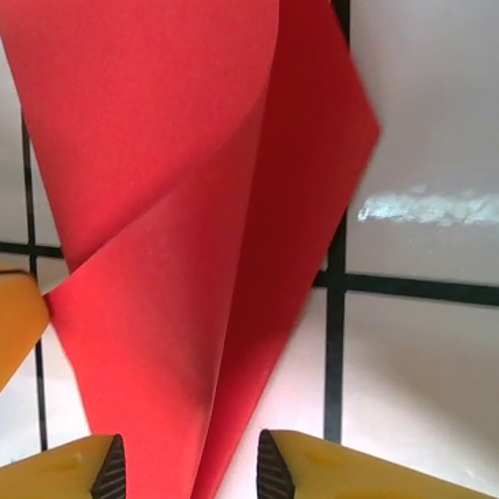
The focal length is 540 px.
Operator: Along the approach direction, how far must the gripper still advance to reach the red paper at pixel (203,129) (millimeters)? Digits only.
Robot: 53
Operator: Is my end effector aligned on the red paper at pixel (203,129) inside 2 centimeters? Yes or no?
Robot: No
